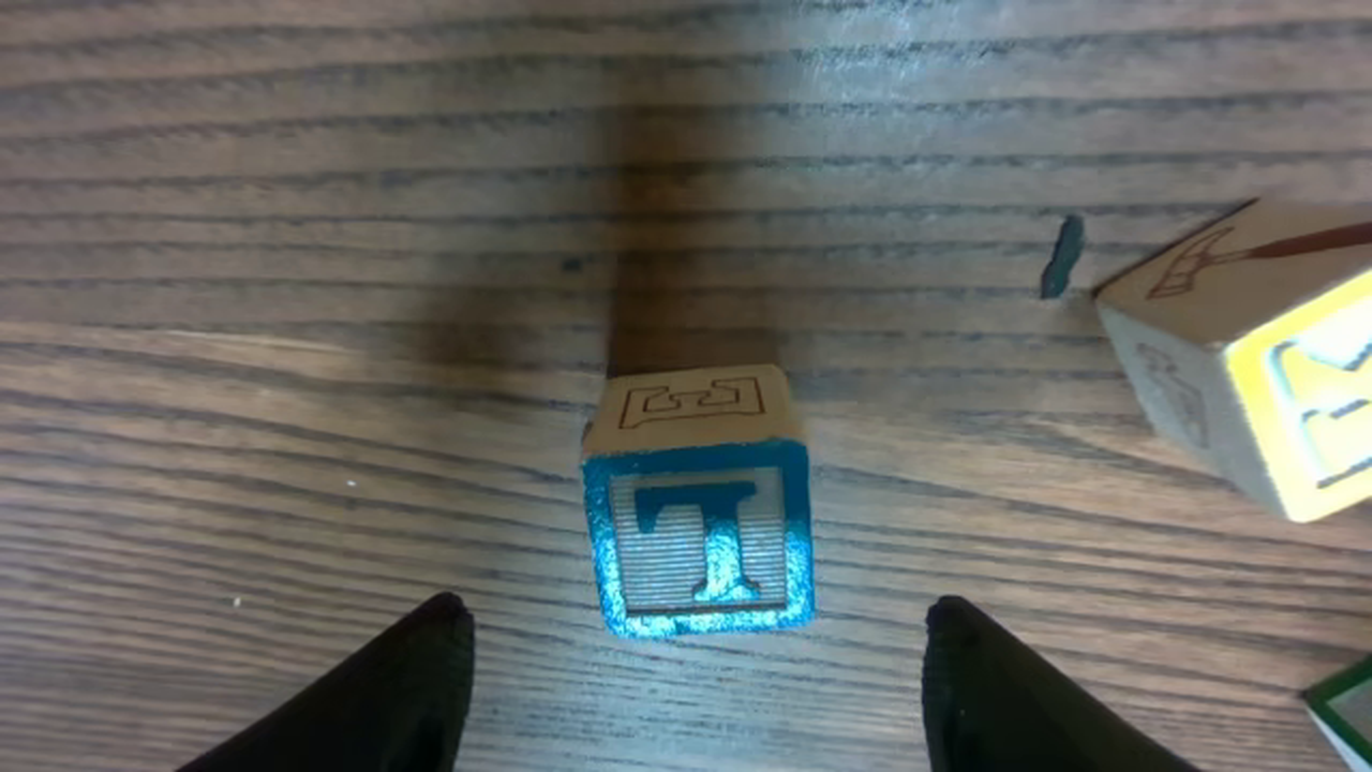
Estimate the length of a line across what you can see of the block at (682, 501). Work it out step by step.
True span ≈ 2.9 cm
Edges: (587, 508), (806, 494)
Apparent span = √((806 - 587)² + (508 - 494)²) = 219 px
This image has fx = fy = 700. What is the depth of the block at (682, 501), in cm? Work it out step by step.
Depth = focal length · true span / apparent span = 700 · 2.9 / 219 = 9.3 cm
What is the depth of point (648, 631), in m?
0.10
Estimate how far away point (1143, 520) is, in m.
0.13
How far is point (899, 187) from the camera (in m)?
0.11
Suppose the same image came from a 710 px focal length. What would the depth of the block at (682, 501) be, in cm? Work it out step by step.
Depth = focal length · true span / apparent span = 710 · 2.9 / 219 = 9.4 cm
